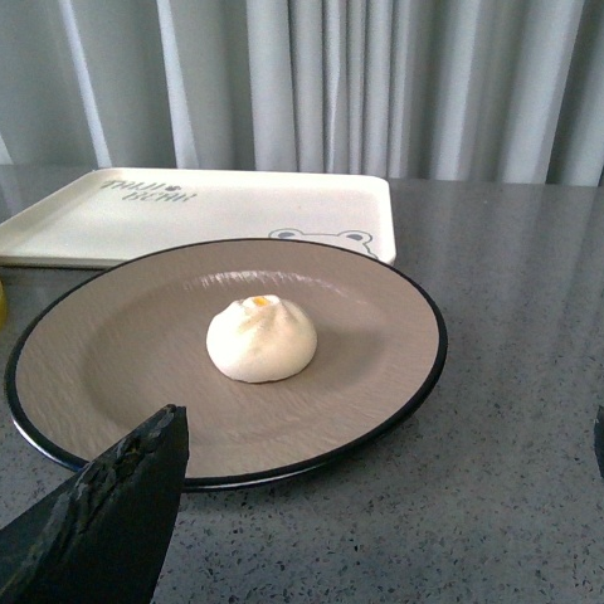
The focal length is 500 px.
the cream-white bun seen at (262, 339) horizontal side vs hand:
Left
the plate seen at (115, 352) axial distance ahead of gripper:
0.152 m
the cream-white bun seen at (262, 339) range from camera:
0.255 m
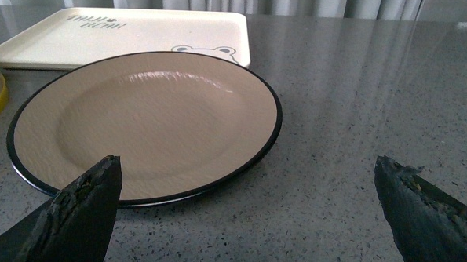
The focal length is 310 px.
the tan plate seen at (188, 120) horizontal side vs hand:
Left
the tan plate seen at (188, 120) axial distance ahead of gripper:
0.176 m
